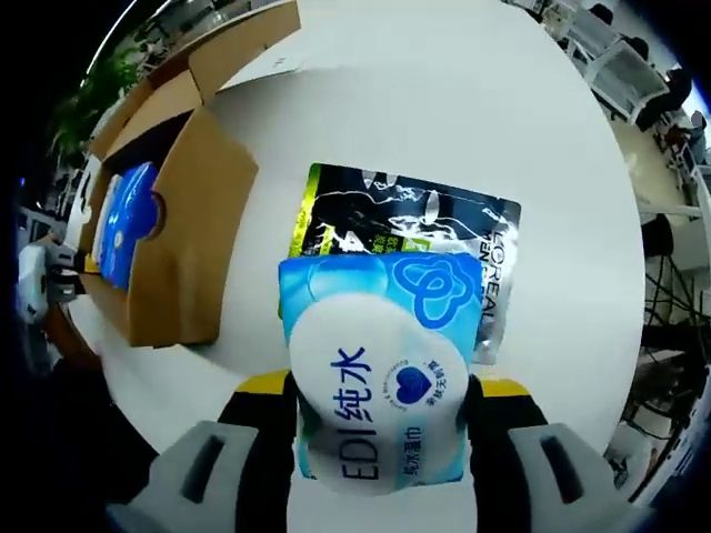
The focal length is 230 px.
The camera sees the spot at <414, 423> at a depth of 8.4 cm.
The camera sees the spot at <356, 338> at a depth of 9.0 cm.
The camera sees the spot at <546, 375> at a depth of 13.5 cm.
The camera sees the spot at <370, 371> at a depth of 8.8 cm.
